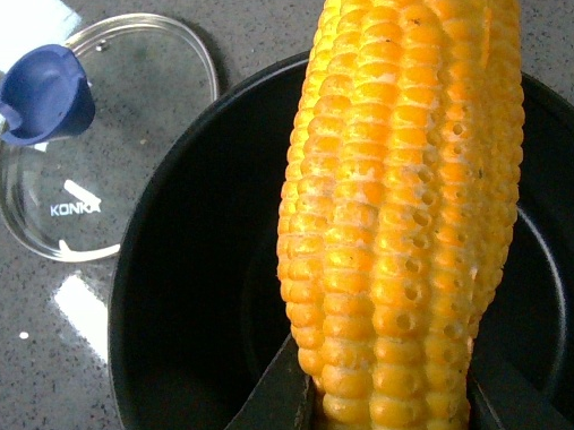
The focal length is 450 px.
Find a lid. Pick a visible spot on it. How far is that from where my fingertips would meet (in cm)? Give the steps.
Where the fingertips would meet: pixel (376, 313), depth ≈ 10.0 cm
Lid: pixel (70, 187), depth ≈ 28.0 cm
Ahead = object depth − fingertip depth = 28.0 − 10.0 = 18.0 cm
Right of the fingertips ≈ -17.7 cm
Down from the fingertips ≈ -3.8 cm
Total distance = √(ahead² + right² + down²) = √(18.0² + (-17.7)² + (-3.8)²) = 25.5 cm
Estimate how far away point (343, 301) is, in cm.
7.2
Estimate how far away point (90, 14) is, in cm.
32.6
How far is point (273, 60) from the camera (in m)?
0.267
